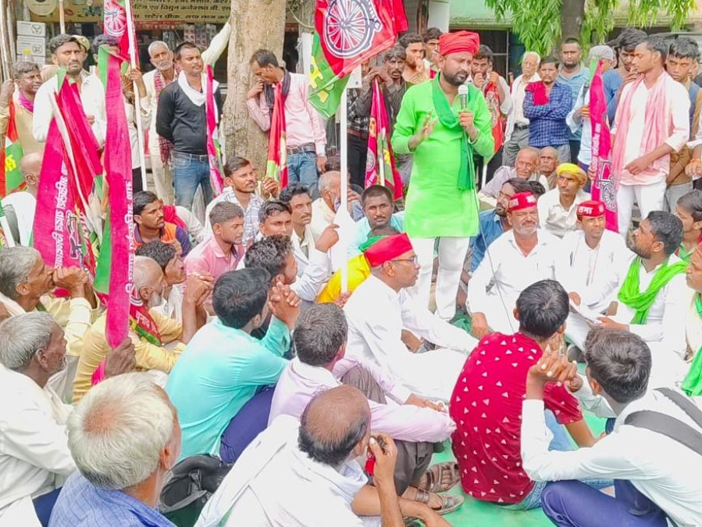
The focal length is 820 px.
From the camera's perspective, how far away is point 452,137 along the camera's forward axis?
18.4ft

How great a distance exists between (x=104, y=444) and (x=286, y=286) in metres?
2.01

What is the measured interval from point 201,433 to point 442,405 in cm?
121

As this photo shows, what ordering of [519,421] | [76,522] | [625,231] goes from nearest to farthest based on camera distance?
[76,522]
[519,421]
[625,231]

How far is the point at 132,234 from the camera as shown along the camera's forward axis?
12.6 ft

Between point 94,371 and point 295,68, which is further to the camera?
point 295,68

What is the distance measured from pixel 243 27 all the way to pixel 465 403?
4.23m

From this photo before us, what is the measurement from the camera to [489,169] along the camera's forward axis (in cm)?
941

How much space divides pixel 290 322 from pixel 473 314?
5.02 ft

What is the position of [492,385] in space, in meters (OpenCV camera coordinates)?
(0.64, 0.55, 3.70)

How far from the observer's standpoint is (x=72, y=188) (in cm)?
444

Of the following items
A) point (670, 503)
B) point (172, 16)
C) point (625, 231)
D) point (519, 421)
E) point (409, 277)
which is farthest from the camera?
point (172, 16)

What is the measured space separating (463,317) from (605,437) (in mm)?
3229

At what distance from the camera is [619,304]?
17.5 feet

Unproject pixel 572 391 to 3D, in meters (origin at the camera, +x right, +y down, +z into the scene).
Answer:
(1.01, 0.58, 3.69)

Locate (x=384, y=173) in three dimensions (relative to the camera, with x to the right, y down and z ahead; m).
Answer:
(0.27, -0.72, 6.57)

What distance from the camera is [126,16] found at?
19.2ft

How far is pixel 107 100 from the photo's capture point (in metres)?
4.00

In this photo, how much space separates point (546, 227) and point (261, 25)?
2868 millimetres

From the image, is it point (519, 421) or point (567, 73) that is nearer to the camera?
point (519, 421)

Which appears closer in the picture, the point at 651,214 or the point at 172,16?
the point at 651,214

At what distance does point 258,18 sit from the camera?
6.78 m

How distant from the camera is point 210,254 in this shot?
539cm
